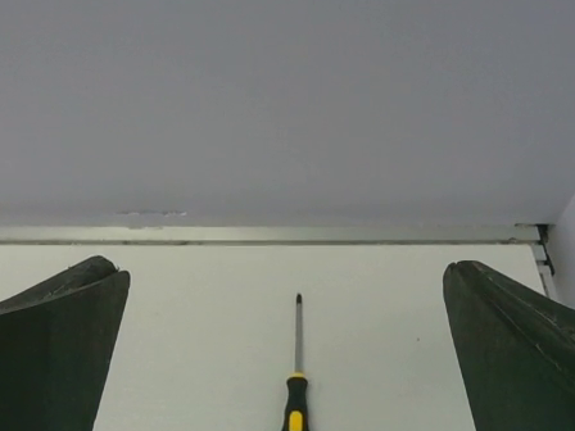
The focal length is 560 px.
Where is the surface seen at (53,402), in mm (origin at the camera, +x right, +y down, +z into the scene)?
(-45, 36, 107)

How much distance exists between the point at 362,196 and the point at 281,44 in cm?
23.7

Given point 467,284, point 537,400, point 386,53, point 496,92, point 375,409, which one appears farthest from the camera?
point 375,409

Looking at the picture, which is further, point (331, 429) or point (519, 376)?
point (331, 429)

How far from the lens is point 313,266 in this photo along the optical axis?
658 mm

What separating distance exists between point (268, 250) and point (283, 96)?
211 mm

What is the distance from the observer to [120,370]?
58.8 centimetres

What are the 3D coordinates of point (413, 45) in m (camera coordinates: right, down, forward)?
(0.111, -0.149, 0.481)

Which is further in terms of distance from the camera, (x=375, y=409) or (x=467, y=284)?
(x=375, y=409)

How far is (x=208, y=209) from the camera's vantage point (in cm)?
68.3

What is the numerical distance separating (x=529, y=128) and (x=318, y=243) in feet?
0.886

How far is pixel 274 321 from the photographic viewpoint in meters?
0.617

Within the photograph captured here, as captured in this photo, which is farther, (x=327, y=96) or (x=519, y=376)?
(x=327, y=96)

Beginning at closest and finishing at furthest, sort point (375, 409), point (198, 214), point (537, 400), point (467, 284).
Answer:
point (537, 400) → point (467, 284) → point (375, 409) → point (198, 214)

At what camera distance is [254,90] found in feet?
1.725

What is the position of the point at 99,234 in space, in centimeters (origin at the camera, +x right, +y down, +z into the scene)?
(-23.3, 2.3, 69.5)

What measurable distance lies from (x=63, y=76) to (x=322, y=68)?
0.241m

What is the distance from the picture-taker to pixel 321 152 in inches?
23.43

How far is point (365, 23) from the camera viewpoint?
0.463m

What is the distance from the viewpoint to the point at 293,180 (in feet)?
2.089

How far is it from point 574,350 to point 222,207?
23.96 inches

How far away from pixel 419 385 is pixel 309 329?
127 mm

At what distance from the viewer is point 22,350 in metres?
0.095
